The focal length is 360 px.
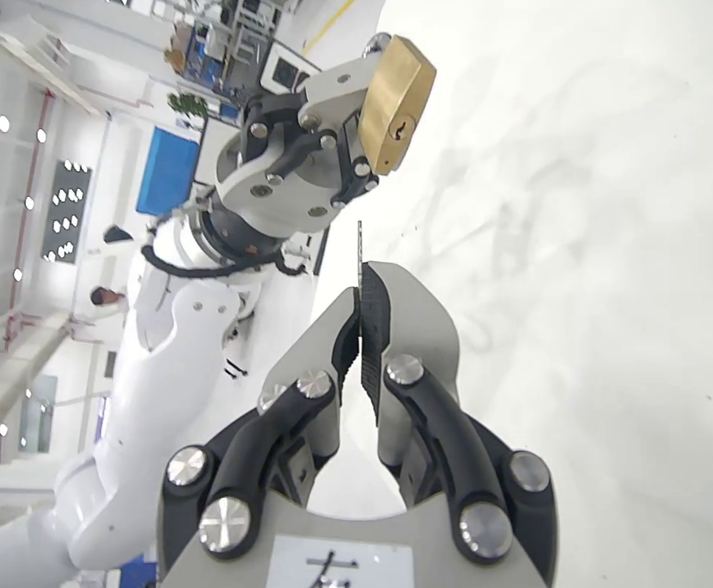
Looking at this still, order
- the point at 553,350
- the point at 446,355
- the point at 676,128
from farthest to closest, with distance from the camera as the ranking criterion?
the point at 553,350, the point at 676,128, the point at 446,355

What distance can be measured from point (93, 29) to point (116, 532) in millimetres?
6013

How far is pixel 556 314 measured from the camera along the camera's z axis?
0.816ft

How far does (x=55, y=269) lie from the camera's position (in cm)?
564.1

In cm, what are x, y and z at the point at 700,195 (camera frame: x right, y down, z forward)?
(18.3, -5.2, 18.2)

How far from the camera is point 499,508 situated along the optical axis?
7.2cm

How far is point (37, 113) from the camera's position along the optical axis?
16.361 ft

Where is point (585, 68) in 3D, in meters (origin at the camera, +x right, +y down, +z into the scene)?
(0.160, -0.156, 0.239)

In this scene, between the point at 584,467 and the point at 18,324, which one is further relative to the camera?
the point at 18,324

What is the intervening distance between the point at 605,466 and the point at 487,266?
0.525 feet

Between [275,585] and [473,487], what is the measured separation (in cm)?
4.4

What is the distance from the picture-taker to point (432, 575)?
0.217 ft

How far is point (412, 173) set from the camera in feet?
1.326

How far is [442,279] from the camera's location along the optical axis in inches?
13.65

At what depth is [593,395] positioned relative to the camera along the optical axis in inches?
8.85

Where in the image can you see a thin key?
(360, 248)

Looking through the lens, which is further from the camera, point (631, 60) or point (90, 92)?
point (90, 92)

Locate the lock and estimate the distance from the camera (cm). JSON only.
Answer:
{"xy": [395, 105], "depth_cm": 15.8}

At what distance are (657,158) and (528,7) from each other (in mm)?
185
